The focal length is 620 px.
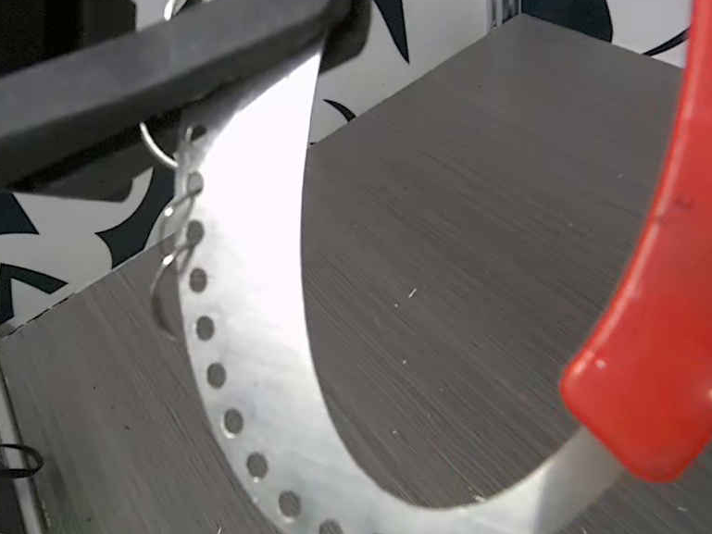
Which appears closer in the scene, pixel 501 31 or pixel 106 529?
pixel 106 529

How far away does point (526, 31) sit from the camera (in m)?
0.791

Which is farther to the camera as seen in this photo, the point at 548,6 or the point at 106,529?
the point at 548,6

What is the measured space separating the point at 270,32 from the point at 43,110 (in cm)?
4.0

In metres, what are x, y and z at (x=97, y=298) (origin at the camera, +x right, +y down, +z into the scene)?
(-0.262, 0.031, 0.602)

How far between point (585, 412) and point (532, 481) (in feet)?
0.049

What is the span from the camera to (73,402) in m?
0.515

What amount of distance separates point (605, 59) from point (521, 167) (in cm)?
19.1

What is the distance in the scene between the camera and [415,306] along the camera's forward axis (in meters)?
0.524

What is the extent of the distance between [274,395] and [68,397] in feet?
1.621

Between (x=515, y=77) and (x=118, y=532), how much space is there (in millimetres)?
592

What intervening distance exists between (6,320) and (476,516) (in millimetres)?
699

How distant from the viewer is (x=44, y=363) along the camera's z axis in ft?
1.816

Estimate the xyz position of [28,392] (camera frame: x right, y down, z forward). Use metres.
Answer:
(-0.298, 0.107, 0.531)

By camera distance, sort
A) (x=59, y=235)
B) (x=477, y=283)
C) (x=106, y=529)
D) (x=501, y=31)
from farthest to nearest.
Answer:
(x=501, y=31), (x=59, y=235), (x=477, y=283), (x=106, y=529)

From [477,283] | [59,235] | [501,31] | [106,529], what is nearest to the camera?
[106,529]

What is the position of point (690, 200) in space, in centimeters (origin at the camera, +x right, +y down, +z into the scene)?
(3.8, -0.7, 7.6)

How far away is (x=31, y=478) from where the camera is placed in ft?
1.535

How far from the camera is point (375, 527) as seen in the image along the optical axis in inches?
3.69

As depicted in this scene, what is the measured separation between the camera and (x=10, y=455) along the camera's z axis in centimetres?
48.3

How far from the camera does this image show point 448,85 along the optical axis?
2.435 ft

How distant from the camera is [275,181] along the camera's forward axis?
0.334ft
